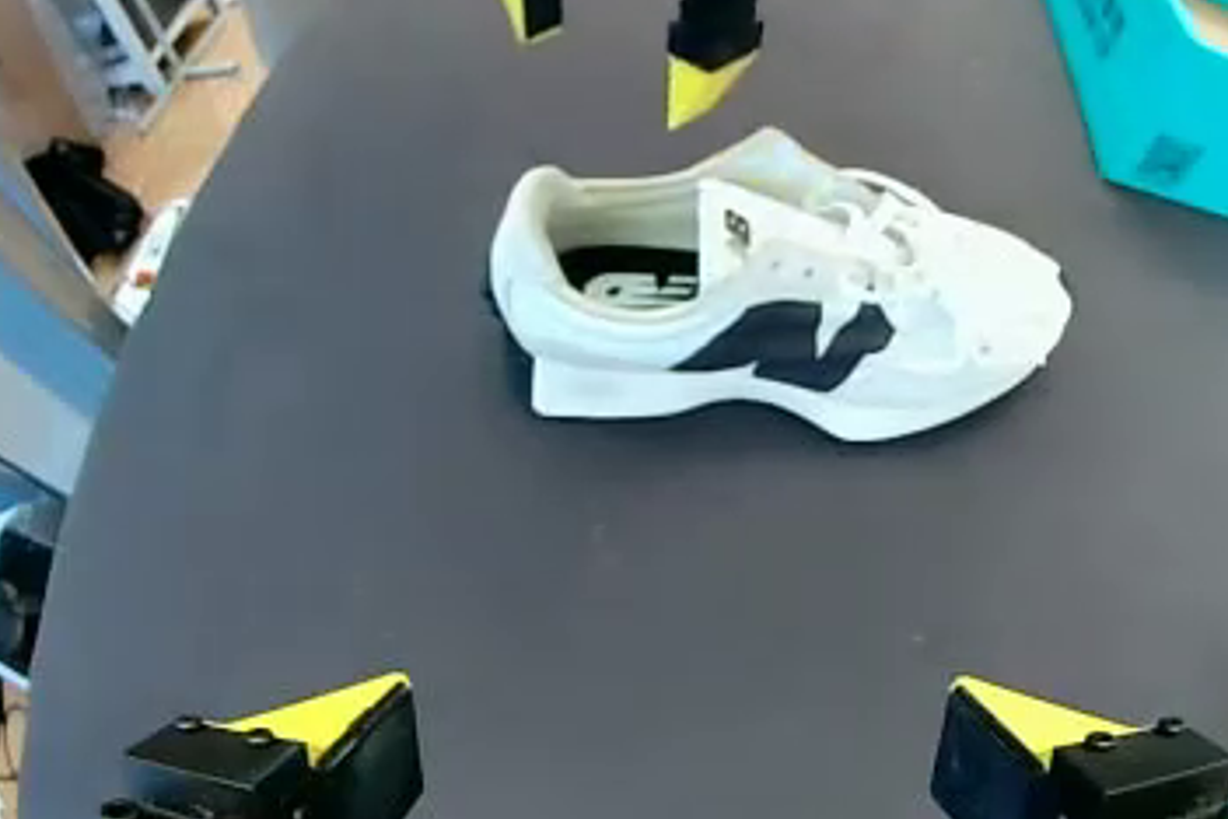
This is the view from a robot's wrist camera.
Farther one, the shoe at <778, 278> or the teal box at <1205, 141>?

teal box

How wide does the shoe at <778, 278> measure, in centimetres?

12.5

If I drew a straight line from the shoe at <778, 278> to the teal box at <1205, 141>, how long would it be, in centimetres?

35.0

